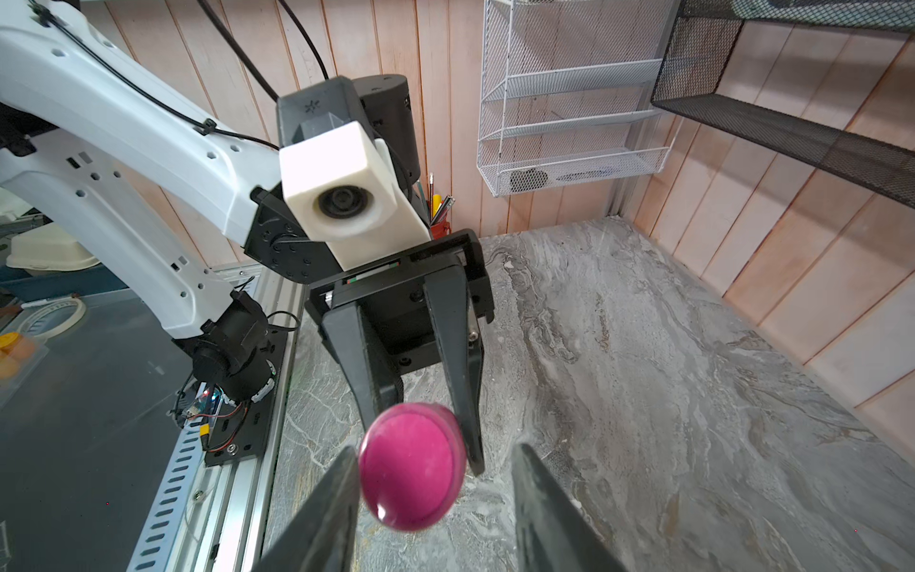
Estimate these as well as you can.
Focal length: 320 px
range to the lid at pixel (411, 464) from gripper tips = 0.4 inches
